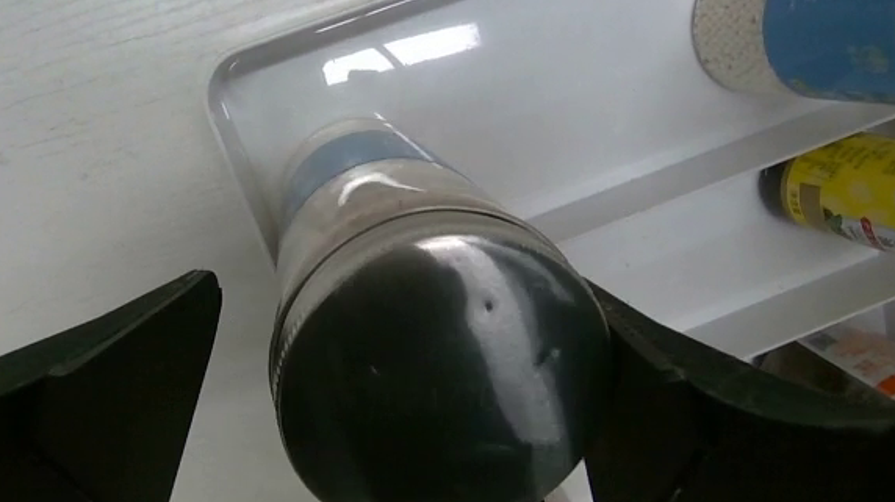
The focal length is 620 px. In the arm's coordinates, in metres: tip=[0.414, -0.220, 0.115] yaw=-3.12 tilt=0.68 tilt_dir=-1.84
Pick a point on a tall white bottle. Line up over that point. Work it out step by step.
Tall white bottle: at (434, 385)
Where the gripper would land: (383, 287)
Gap right in the image: about -0.002 m
Gap up in the image: about 0.003 m
Image right, in the arm's axes = (cos(yaw), sin(yaw)) = (cos(-3.12), sin(-3.12)) = (-1.000, -0.022)
Image up, in the arm's axes = (-sin(yaw), cos(yaw)) = (0.022, -1.000)
Move = gap right * image right + gap up * image up = -0.002 * (-1.000, -0.022) + 0.003 * (0.022, -1.000) = (0.002, -0.003) m
Target = tip + move = (0.414, -0.220) + (0.002, -0.003) = (0.416, -0.223) m
Length of the move = sqrt(0.002^2 + (-0.003)^2) = 0.004 m
Lined up already (within 0.02 m)? 0.004 < 0.02, so yes
